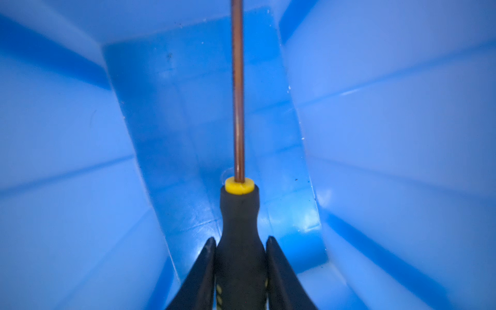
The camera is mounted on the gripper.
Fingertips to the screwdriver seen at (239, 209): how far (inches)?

The screwdriver seen at (239, 209) is 1.3 inches away.

